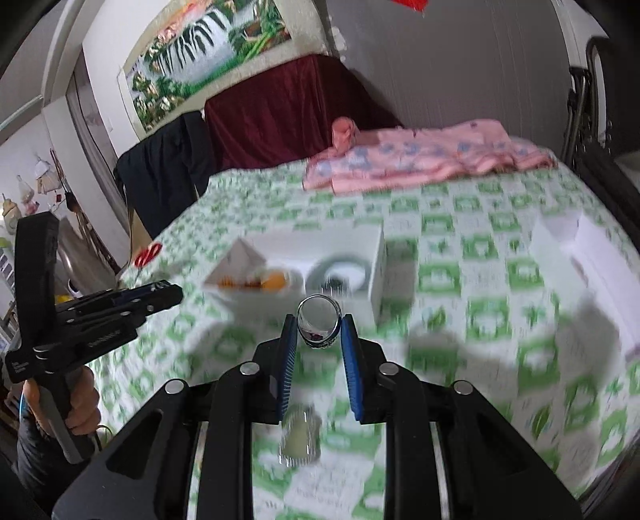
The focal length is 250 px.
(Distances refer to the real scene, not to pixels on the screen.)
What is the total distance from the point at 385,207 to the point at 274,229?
6.92 inches

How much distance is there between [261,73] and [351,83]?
0.257 metres

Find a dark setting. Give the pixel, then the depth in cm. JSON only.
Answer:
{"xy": [319, 322], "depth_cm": 13.0}

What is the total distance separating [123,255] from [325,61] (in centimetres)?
276.3

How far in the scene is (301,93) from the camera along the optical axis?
1.631 ft

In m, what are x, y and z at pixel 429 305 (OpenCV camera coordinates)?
(0.099, 0.039, 0.201)

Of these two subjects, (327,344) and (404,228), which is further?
(404,228)

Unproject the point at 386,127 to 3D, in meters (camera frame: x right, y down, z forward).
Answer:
(0.208, -0.408, 0.646)

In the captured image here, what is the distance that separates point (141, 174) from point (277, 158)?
0.659 metres

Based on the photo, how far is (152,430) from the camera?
45mm

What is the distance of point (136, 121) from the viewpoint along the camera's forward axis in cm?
94.7

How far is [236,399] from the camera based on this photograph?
0.060m

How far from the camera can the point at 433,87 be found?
527 mm

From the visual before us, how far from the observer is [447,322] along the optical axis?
0.182 meters

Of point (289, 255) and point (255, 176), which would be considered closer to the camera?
point (289, 255)

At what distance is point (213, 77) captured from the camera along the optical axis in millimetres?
679

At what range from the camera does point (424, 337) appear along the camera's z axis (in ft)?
0.589

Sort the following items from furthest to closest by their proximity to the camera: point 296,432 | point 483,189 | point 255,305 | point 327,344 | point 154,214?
point 154,214 > point 483,189 > point 255,305 > point 296,432 > point 327,344
